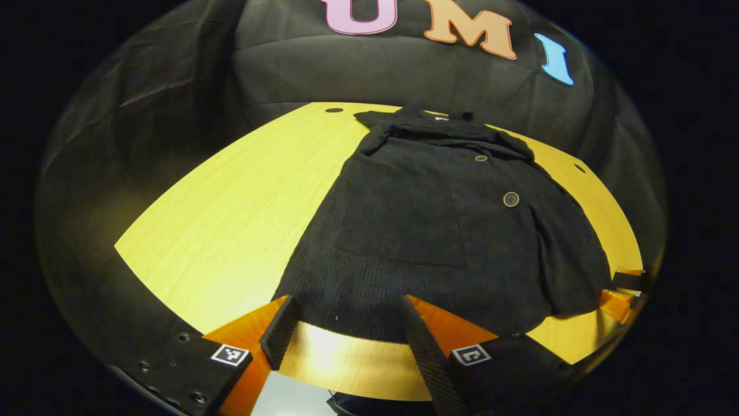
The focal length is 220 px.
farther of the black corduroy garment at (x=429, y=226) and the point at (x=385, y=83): The point at (x=385, y=83)
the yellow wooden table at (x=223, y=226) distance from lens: 196 mm
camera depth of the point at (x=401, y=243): 189 mm
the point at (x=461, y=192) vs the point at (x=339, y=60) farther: The point at (x=339, y=60)
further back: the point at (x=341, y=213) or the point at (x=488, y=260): The point at (x=341, y=213)
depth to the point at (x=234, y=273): 151 mm
